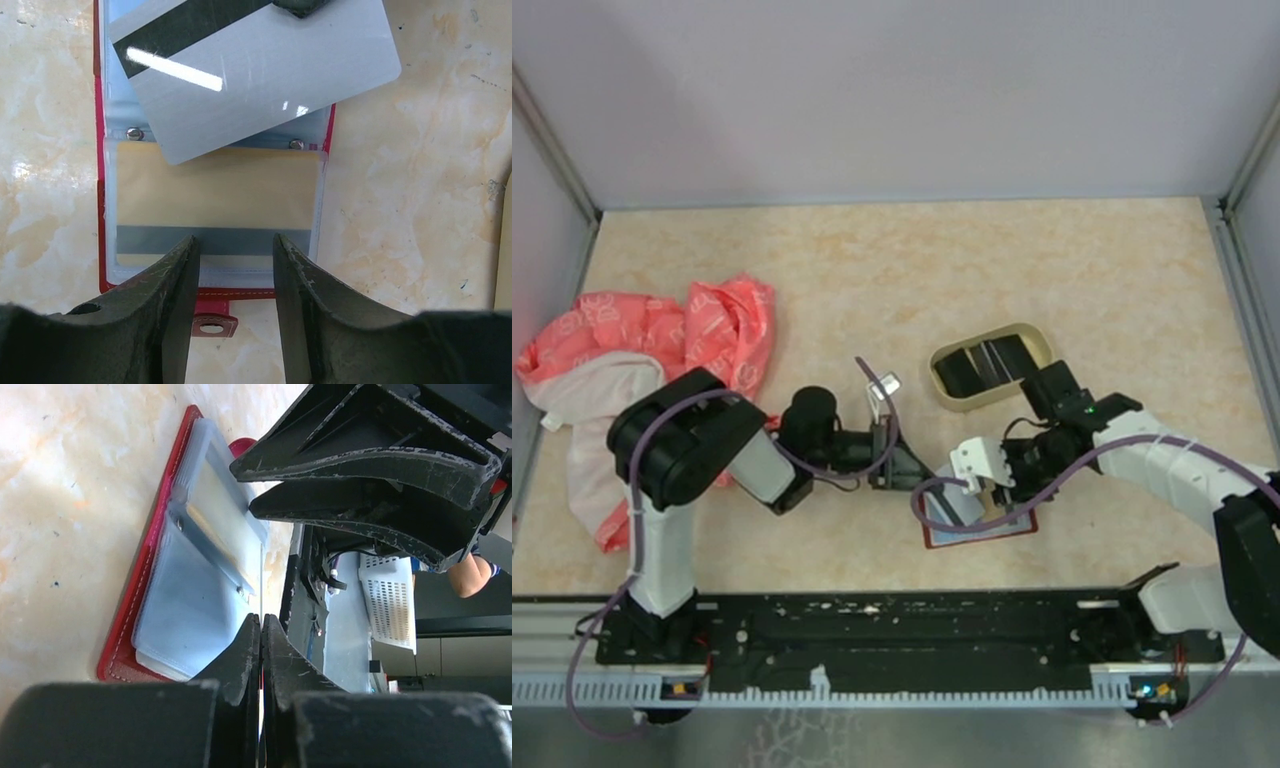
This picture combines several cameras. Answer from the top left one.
[request] Estimate how far the pale grey credit card @ <258, 73> sits to the left or right of the gripper tips. (Unit: centimeters)
[reply] Should be 0.8 cm to the right.
[request] Q: how far are the fingertips from the gold-tan credit card @ <218, 183>? (Unit: centimeters)
[reply] Around 2.6 cm, I'd say.
